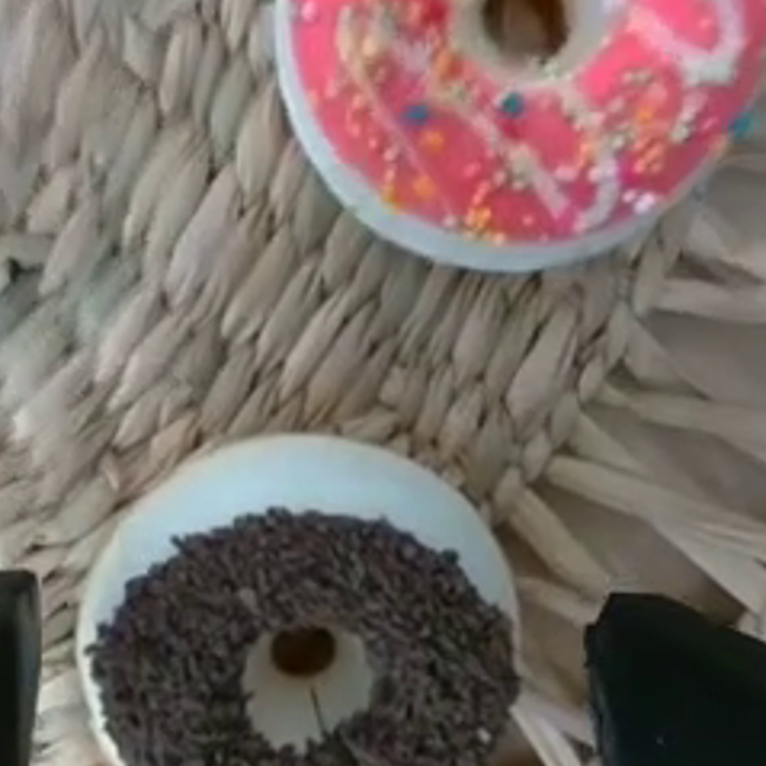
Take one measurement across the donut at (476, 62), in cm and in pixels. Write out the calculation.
Actual size: about 4.6 cm
Endpoints: (280, 62), (764, 62)
Apparent size = 764 - 280 = 484 px
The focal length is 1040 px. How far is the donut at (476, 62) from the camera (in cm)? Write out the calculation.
Depth = focal length * actual size / apparent size = 1040 * 4.6 / 484 = 9.9 cm
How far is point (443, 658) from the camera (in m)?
0.107
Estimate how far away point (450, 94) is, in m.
0.098
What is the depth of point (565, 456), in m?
0.123
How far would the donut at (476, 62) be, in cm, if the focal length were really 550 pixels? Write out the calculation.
Depth = focal length * actual size / apparent size = 550 * 4.6 / 484 = 5.2 cm
